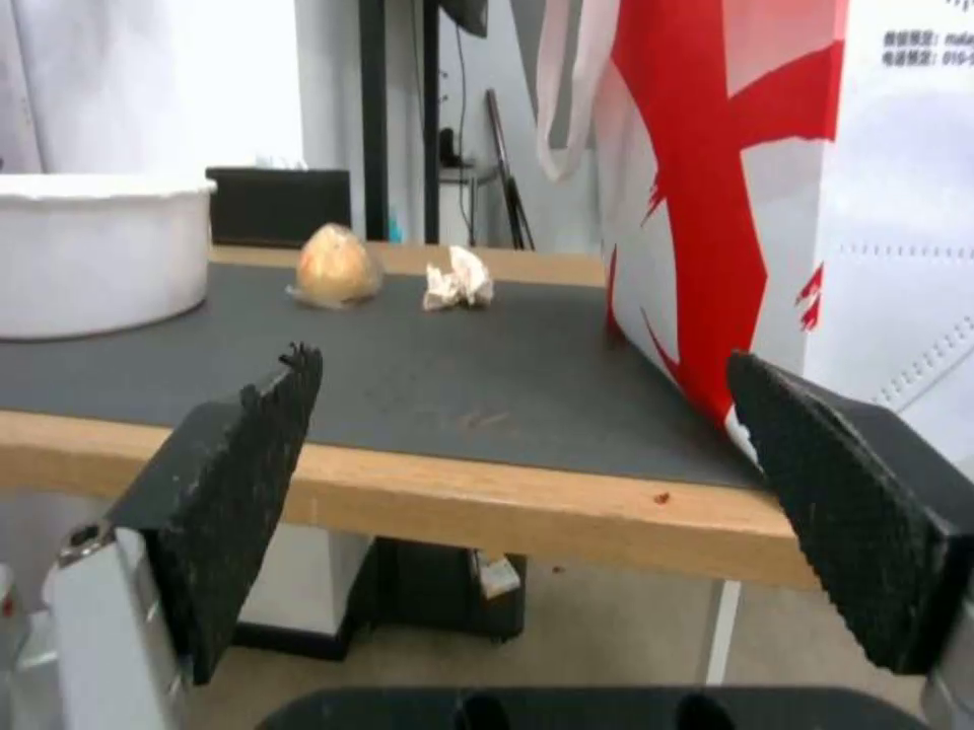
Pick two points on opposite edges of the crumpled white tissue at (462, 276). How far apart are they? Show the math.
Actual size: about 6.7 cm
Endpoints: (426, 279), (489, 274)
Size in the image = sqrt((489 - 426)^2 + (279 - 274)^2) = 63 px
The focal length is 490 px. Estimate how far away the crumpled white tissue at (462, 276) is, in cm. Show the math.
Distance from the camera = focal length * actual size / size in the image = 490 * 6.7 / 63 = 52.1 cm
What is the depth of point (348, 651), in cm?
122.5
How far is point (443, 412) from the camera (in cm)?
32.2
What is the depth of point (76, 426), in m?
0.307
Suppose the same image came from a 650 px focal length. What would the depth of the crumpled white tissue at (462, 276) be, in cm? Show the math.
Distance from the camera = focal length * actual size / size in the image = 650 * 6.7 / 63 = 69.1 cm
